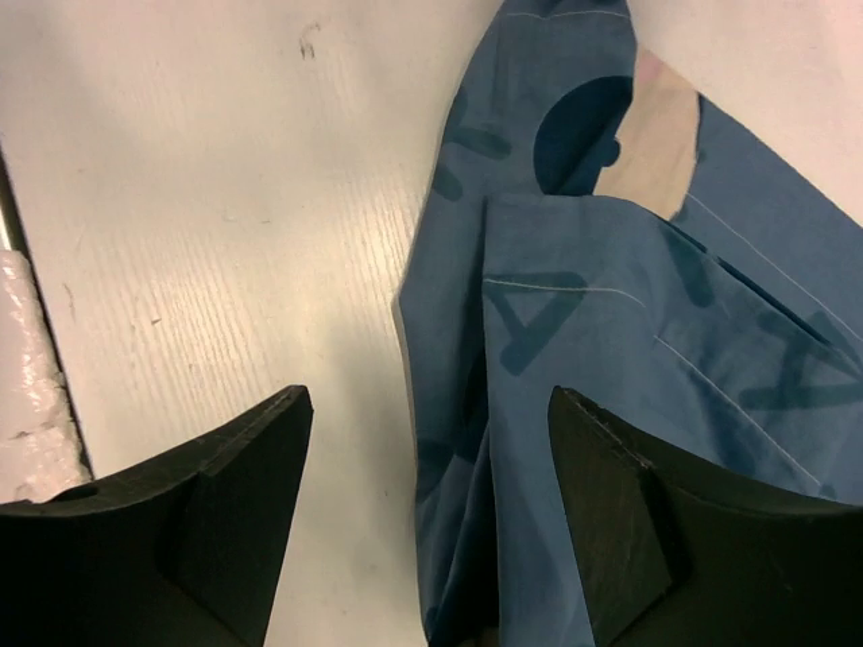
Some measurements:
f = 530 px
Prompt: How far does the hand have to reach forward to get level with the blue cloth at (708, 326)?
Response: 9 cm

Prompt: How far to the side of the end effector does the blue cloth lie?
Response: Right: 14 cm

